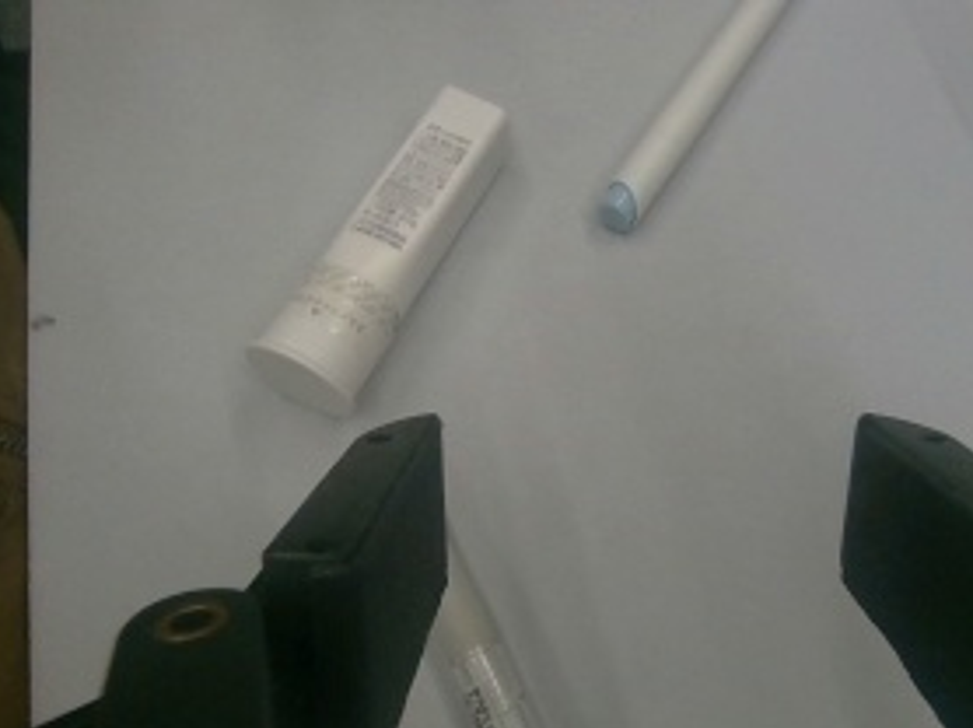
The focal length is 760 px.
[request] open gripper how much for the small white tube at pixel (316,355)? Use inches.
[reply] 0.9in
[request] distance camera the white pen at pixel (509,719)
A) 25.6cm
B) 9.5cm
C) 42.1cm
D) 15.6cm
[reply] D
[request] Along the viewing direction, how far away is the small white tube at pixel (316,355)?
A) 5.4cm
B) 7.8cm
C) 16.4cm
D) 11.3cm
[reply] C
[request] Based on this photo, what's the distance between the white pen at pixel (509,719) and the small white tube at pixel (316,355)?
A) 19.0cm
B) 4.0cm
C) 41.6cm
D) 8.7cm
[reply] D
